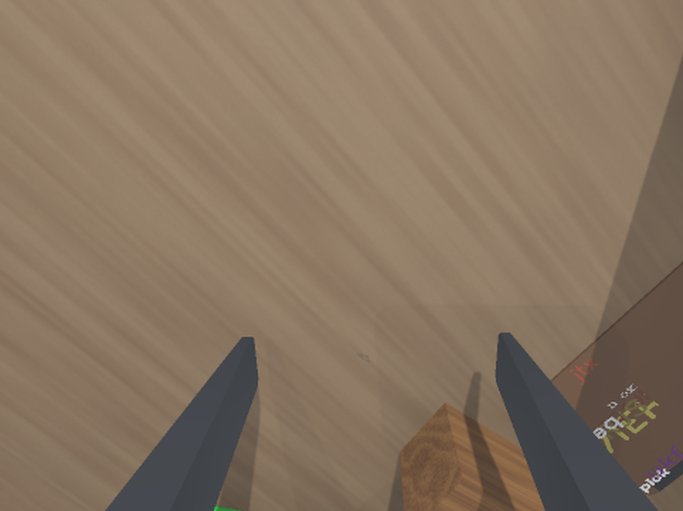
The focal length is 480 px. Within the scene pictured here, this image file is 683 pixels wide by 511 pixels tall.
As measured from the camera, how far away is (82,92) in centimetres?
10.4

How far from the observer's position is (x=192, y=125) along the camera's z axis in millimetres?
105

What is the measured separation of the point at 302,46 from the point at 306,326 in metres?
0.066

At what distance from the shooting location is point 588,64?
0.096m

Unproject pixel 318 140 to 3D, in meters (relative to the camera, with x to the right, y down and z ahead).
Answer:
(-0.005, -0.025, 0.105)

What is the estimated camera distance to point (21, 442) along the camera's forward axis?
0.141 m

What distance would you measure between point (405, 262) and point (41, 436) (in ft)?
0.363

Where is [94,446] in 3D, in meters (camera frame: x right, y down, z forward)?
(-0.068, 0.052, 0.141)

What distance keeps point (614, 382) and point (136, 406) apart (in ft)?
0.420

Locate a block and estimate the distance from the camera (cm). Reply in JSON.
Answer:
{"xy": [473, 497], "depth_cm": 10.8}

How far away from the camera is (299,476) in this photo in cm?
14.2

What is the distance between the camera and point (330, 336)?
0.124 meters

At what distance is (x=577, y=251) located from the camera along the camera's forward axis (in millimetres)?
112

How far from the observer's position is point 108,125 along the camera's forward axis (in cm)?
10.6
